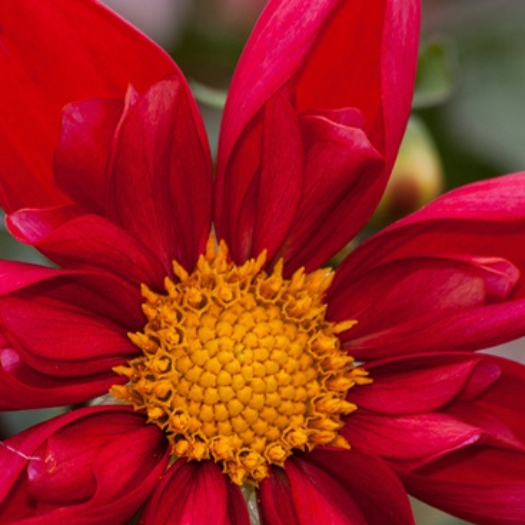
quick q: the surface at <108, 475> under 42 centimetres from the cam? Yep.
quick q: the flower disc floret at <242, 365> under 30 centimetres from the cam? Yep.
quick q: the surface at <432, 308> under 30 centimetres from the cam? Yep.
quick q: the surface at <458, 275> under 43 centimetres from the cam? Yep.
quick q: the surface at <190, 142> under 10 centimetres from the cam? Nope.
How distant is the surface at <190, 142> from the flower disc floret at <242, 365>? Approx. 2 centimetres.
